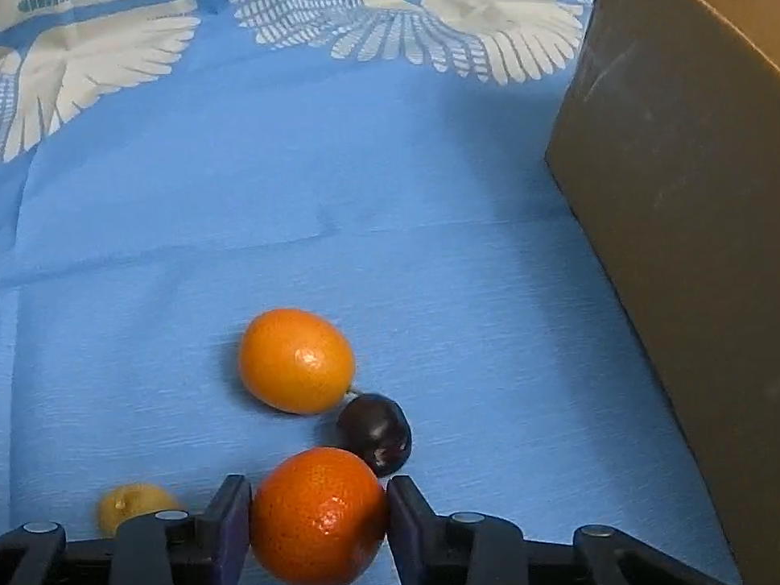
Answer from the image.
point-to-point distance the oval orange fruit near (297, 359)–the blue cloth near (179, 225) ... 0.104 metres
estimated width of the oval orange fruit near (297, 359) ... 0.041 metres
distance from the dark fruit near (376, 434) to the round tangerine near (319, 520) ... 0.061 metres
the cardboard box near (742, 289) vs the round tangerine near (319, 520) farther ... the cardboard box
